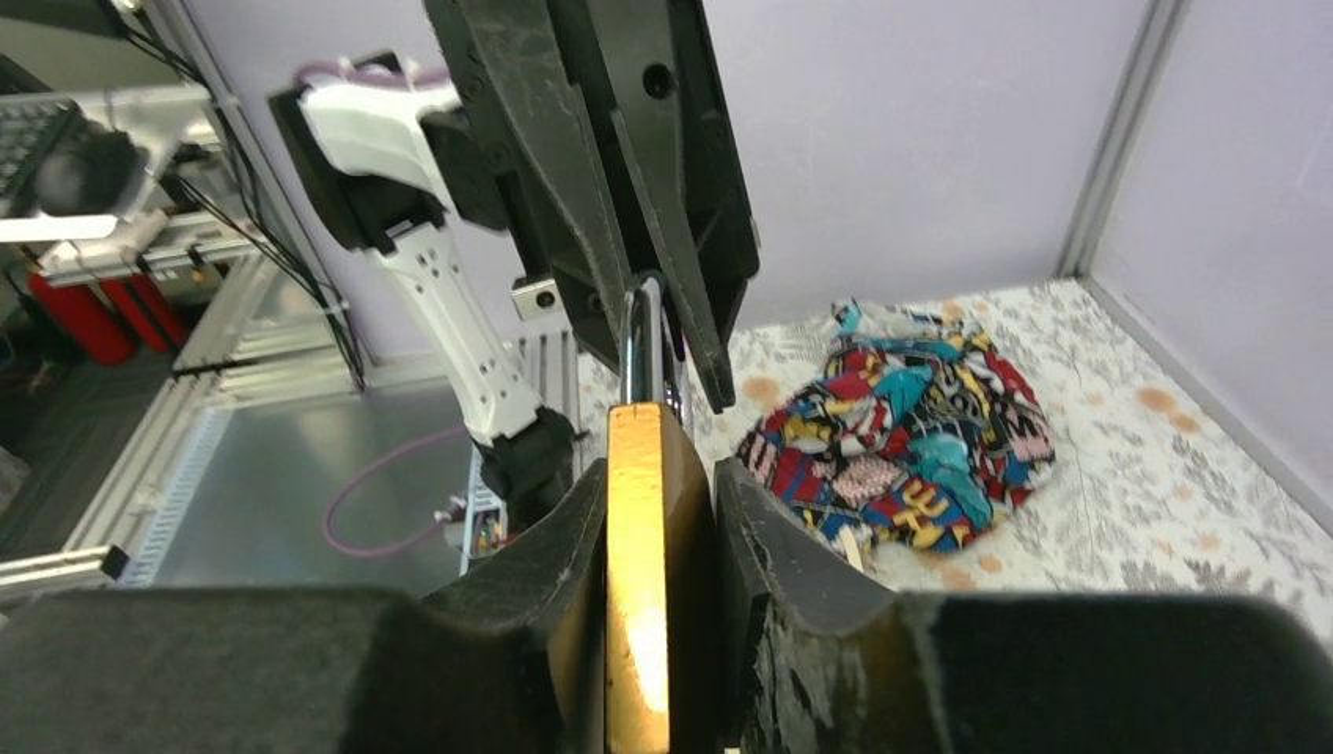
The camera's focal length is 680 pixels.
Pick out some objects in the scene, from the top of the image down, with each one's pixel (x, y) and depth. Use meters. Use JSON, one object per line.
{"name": "black computer mouse", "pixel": [85, 173], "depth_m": 0.573}
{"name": "red cylinder", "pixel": [137, 299], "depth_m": 2.187}
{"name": "red cylinder", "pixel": [79, 310], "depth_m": 2.310}
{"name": "colorful patterned cloth", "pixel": [923, 435], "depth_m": 0.677}

